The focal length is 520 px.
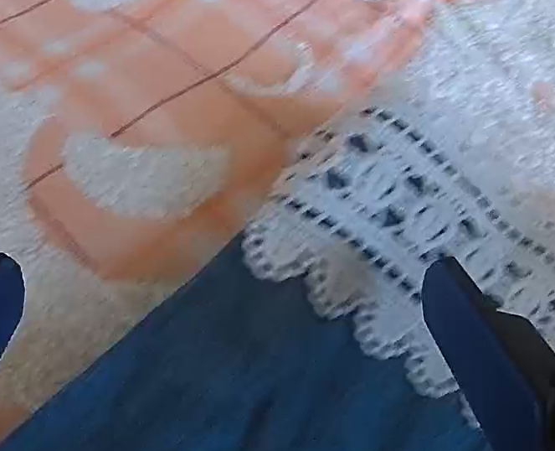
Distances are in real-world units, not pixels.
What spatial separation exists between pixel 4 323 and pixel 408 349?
99mm

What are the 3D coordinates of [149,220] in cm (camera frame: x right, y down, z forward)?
(-3.8, -0.1, 15.1)

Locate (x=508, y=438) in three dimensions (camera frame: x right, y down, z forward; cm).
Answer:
(4.0, 3.8, 7.7)

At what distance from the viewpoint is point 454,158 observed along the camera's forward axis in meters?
0.14

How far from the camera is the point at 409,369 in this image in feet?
0.43

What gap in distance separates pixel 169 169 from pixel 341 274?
6.4 centimetres

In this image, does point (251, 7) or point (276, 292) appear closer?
point (276, 292)

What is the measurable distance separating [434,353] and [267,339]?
0.04 meters

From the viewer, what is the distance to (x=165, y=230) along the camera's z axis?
0.15 m

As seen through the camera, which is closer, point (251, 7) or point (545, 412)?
point (545, 412)

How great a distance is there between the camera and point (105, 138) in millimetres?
159

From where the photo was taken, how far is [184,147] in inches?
6.36

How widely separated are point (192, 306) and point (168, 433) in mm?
34

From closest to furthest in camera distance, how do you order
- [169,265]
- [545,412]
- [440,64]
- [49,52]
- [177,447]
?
1. [545,412]
2. [177,447]
3. [169,265]
4. [49,52]
5. [440,64]

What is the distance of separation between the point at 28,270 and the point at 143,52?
8.8cm

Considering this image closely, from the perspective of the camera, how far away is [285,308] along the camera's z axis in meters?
0.13

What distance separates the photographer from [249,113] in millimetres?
170

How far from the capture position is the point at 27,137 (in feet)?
0.51

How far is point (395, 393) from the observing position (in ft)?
0.42

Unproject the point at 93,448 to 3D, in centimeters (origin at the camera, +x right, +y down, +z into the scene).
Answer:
(-4.3, 5.7, 11.4)

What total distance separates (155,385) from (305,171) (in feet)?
0.22

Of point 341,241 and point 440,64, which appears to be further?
point 440,64

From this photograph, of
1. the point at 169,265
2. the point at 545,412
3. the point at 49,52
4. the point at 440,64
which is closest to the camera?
the point at 545,412
